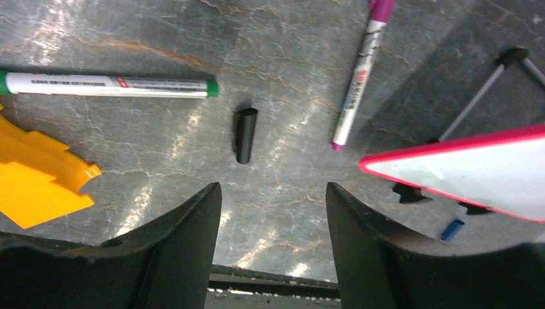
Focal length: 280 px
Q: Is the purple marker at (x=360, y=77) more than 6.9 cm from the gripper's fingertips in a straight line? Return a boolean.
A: true
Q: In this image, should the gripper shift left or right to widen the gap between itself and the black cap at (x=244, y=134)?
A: right
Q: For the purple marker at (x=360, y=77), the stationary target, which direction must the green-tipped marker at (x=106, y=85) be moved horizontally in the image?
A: right
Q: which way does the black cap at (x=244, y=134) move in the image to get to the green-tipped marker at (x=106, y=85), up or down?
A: up
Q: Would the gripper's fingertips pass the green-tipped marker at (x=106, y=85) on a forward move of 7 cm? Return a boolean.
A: true
